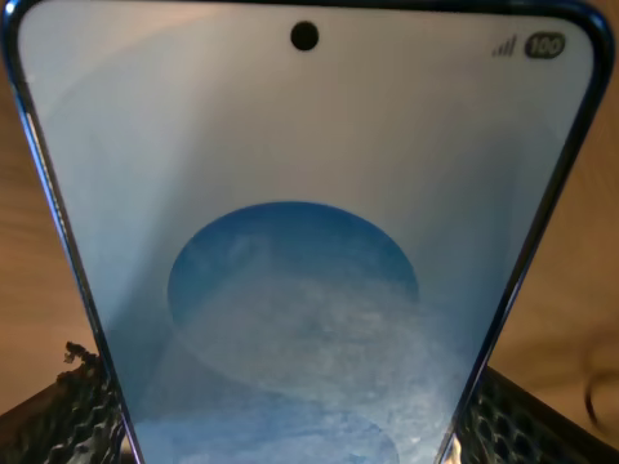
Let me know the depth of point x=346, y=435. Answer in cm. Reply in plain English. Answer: From where the picture was taken, point x=346, y=435 is about 9.2 cm away.
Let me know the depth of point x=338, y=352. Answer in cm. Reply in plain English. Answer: From where the picture was taken, point x=338, y=352 is about 8.0 cm away.
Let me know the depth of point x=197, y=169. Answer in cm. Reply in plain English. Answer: From where the picture was taken, point x=197, y=169 is about 6.1 cm away.
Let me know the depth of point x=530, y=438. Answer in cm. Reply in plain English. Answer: From where the picture was taken, point x=530, y=438 is about 6.7 cm away.
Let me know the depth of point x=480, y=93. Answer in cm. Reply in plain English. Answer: From where the picture was taken, point x=480, y=93 is about 5.6 cm away.
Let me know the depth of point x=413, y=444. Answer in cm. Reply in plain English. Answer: From where the picture was taken, point x=413, y=444 is about 9.2 cm away.
